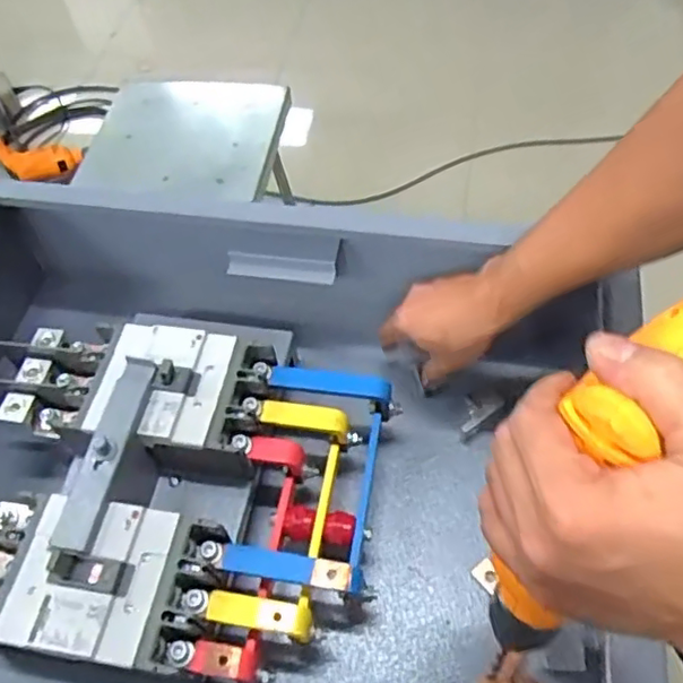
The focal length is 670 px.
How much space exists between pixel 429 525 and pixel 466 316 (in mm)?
196

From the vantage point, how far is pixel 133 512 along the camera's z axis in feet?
1.605

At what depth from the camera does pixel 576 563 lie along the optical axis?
0.798 ft

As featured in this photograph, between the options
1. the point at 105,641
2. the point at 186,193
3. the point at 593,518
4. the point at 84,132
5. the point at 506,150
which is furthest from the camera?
the point at 84,132

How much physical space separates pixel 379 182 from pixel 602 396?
2.376 metres

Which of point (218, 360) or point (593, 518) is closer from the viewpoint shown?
point (593, 518)

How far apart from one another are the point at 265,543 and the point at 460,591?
17.2 cm

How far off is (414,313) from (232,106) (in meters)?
0.903

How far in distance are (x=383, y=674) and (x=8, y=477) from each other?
39.3 centimetres

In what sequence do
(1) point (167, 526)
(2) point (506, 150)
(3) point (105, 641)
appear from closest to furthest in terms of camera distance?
(3) point (105, 641) < (1) point (167, 526) < (2) point (506, 150)

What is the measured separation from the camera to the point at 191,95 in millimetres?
1303

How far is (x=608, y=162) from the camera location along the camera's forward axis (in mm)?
438

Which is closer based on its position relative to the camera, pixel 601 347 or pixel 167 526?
pixel 601 347

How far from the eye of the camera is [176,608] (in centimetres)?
47.7

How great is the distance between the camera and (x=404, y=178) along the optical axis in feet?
8.419

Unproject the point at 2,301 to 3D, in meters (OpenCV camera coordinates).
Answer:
(-0.363, -0.043, 0.718)

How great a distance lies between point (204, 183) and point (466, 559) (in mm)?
871

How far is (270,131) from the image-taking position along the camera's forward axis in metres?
1.290

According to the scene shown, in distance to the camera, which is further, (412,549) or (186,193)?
(186,193)

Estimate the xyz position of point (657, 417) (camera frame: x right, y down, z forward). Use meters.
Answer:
(0.110, 0.027, 0.234)

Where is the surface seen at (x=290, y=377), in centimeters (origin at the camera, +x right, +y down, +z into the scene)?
(-4.5, 3.1, 58.9)

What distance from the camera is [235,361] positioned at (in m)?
0.561

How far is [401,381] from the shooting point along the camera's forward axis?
662mm
